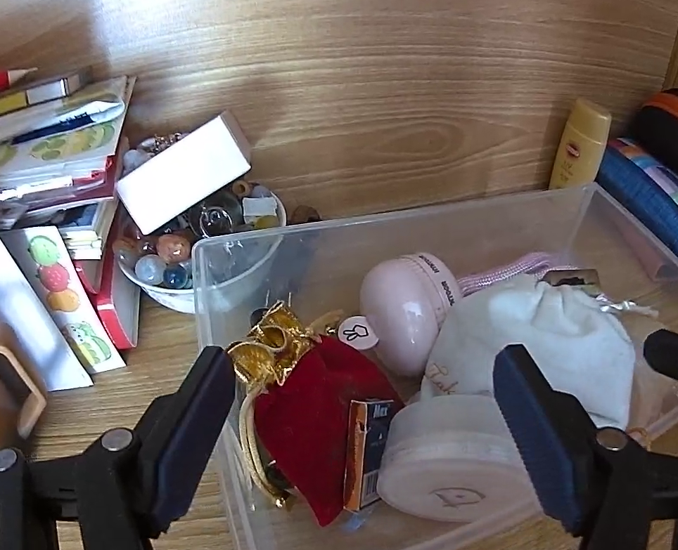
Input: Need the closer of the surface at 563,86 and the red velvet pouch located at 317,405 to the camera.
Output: the red velvet pouch located at 317,405
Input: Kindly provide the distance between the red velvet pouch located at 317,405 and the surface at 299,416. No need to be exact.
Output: approximately 8 mm
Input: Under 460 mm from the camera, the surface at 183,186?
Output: yes
